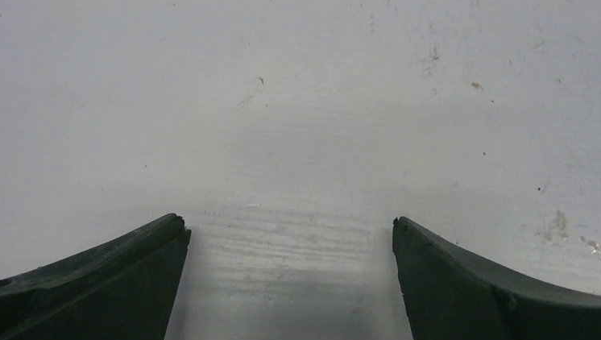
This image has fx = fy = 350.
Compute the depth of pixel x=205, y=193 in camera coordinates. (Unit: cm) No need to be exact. 17
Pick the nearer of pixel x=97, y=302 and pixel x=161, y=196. pixel x=97, y=302
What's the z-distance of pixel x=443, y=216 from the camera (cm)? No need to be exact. 17
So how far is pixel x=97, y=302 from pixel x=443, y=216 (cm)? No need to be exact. 14
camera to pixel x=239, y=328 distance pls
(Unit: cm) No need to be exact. 15
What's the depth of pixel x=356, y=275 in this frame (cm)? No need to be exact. 16
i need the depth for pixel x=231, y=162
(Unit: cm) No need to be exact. 17
